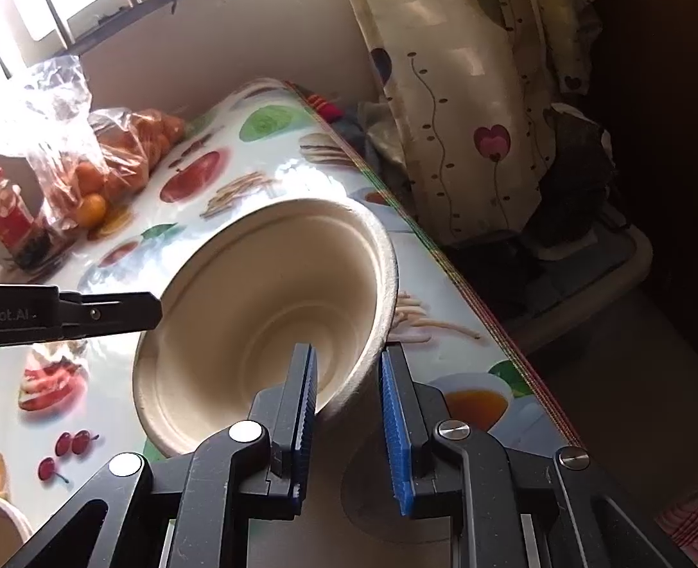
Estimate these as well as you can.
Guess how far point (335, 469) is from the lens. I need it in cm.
Maybe 15 cm.
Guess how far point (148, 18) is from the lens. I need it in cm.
Maybe 47 cm.
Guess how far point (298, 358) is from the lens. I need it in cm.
Maybe 12 cm.
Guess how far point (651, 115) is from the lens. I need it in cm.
Maybe 53 cm.
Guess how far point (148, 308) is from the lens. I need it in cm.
Maybe 17 cm.
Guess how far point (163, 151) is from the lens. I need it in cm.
Maybe 48 cm.
